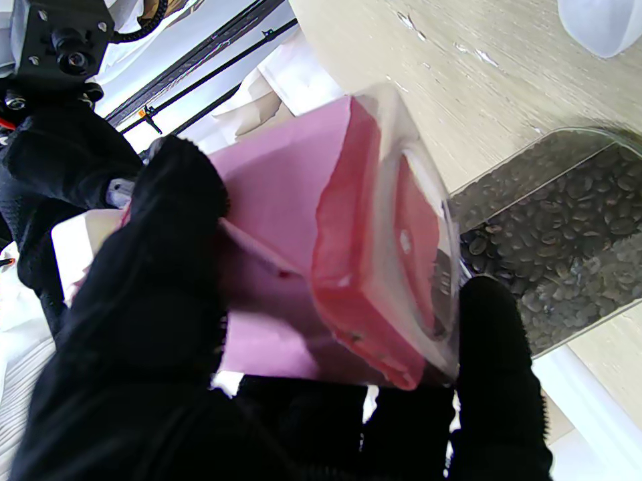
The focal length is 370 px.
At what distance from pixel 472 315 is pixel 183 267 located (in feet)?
0.283

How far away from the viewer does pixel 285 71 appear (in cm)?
101.9

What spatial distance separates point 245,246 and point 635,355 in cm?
42.4

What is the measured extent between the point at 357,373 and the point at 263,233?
1.60 inches

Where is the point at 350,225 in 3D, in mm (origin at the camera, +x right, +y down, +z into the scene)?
(6, -3, 72)

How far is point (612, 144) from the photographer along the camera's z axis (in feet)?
0.686

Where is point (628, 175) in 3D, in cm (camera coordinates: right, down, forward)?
(16.6, -3.5, 20.2)

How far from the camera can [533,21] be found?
0.779 feet

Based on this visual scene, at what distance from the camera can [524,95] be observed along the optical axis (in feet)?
0.934

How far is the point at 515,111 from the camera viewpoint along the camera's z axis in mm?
308

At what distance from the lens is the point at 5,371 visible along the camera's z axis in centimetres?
89.7

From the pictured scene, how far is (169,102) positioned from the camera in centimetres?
159.5

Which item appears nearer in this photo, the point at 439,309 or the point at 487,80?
the point at 439,309

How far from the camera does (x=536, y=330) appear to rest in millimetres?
210

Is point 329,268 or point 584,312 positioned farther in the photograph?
point 584,312

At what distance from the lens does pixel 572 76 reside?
232 mm

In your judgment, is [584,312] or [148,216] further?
[584,312]

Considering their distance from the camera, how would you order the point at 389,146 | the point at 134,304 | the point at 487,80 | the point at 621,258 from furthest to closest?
the point at 487,80
the point at 621,258
the point at 389,146
the point at 134,304

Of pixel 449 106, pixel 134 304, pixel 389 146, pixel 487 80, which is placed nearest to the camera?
pixel 134 304

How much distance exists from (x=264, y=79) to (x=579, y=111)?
3.053 ft

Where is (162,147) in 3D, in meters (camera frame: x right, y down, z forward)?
(-0.035, -0.021, 0.081)

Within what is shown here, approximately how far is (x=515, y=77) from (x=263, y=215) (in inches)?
11.11
